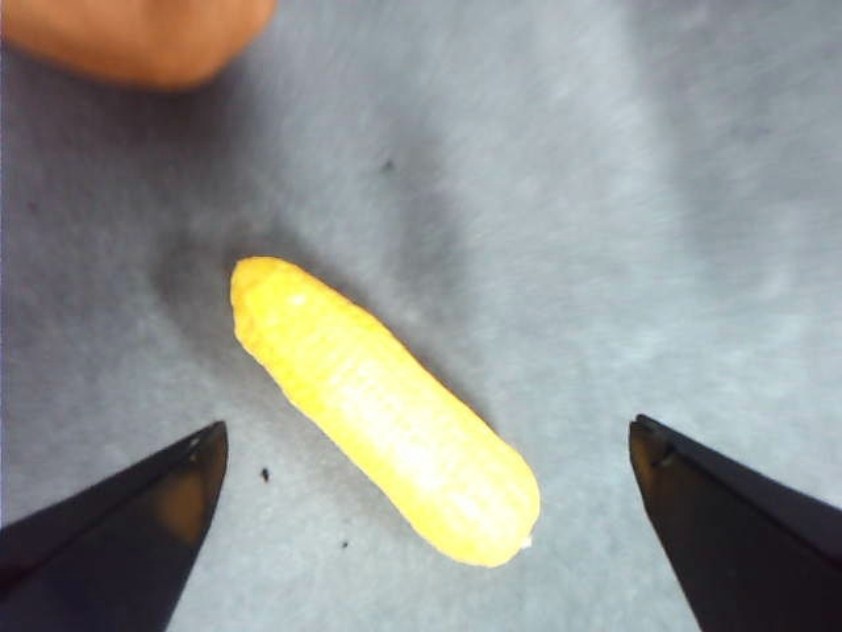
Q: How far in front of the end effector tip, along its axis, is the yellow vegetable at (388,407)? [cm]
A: 5.9cm in the pointing direction.
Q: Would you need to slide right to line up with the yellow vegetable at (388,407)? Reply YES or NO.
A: NO
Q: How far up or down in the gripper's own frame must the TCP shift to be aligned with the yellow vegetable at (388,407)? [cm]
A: It's 2.0cm down in the gripper's frame.
